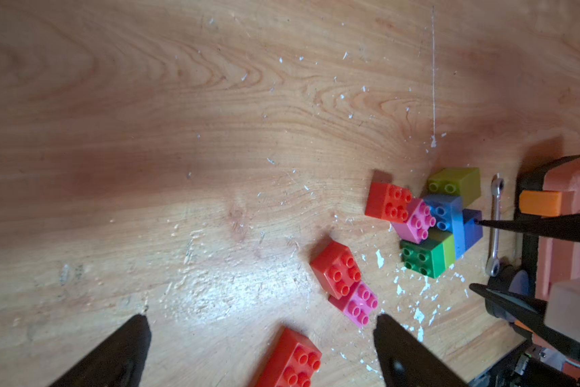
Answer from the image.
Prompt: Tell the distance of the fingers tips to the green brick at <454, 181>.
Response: 26.2 centimetres

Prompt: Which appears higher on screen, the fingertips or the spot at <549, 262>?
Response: the spot at <549, 262>

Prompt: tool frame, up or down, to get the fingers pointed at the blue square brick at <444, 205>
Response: down

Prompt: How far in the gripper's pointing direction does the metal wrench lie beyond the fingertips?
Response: 19.2 centimetres

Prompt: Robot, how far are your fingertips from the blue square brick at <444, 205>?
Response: 24.4 centimetres

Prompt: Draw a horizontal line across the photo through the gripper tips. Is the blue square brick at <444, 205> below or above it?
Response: above

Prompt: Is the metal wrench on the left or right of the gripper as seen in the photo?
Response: right

